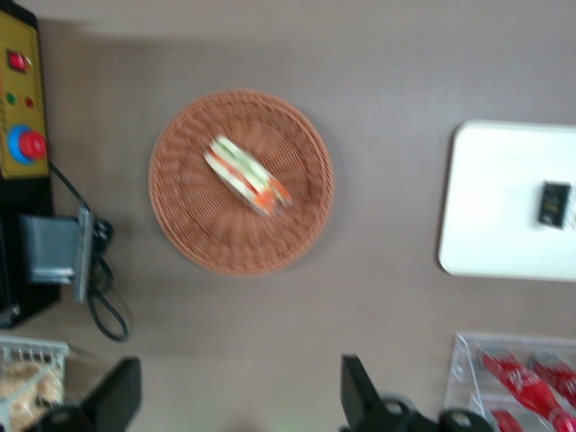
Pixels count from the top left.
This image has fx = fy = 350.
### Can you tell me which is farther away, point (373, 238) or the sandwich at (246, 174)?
Point (373, 238)

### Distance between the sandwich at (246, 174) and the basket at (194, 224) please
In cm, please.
Approx. 16.3cm

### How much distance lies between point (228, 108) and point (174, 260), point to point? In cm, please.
Approx. 28.5cm

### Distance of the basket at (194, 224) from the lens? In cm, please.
Approx. 60.5cm

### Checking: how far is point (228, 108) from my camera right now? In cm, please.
Approx. 55.2cm

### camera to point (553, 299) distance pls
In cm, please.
Approx. 63.9cm

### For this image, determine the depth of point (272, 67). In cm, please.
Approx. 57.7cm

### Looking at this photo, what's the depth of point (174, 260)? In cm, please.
Approx. 63.2cm

